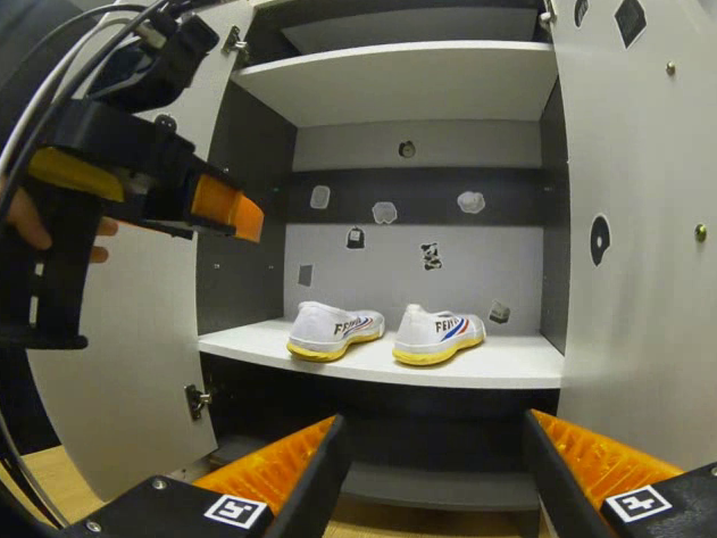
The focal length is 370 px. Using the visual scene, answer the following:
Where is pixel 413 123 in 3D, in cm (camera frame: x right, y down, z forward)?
(10.0, -33.2, 67.0)

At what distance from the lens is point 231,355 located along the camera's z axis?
0.466 meters

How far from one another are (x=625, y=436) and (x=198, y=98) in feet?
2.117

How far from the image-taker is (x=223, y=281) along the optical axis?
576mm

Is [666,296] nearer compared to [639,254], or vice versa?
[666,296]

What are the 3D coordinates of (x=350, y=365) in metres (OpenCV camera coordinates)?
(-0.013, 0.131, 0.422)

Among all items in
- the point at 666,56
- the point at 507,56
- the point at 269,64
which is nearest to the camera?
the point at 666,56

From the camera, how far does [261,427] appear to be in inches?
22.60

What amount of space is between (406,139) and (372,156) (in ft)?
0.259

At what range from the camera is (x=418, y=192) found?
2.220 ft

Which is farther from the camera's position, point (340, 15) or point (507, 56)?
point (340, 15)

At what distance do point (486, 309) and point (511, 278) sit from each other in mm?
83

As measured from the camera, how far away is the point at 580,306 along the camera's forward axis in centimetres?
29.4

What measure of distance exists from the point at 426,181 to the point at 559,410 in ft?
1.693

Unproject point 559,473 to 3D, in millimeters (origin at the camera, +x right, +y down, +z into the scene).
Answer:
(61, 78, 87)

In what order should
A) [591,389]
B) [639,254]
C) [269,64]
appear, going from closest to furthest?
[639,254] < [591,389] < [269,64]

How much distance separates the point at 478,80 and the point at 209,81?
0.423 metres

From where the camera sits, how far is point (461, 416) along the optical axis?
61.3 cm

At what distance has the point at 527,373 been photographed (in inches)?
14.30

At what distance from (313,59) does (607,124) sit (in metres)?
0.431

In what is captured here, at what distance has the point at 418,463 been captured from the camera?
0.465 metres

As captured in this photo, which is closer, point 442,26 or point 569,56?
point 569,56

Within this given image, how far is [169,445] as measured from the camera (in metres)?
0.401
